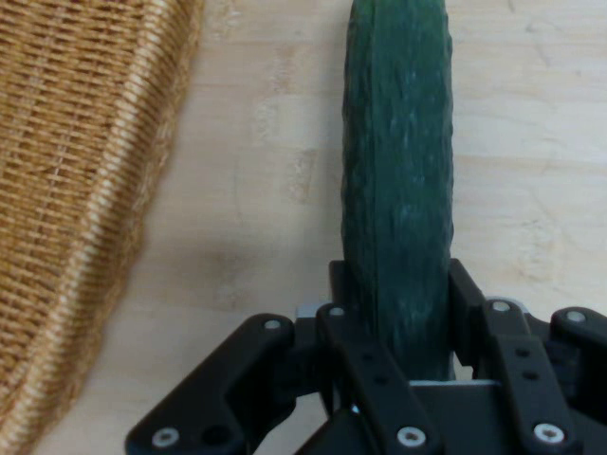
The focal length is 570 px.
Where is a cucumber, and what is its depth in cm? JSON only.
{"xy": [396, 187], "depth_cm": 16.8}
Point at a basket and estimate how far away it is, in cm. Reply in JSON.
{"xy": [93, 70], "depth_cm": 26.4}
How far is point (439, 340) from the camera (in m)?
0.166
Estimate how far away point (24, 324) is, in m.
0.252
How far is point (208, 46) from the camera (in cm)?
25.9
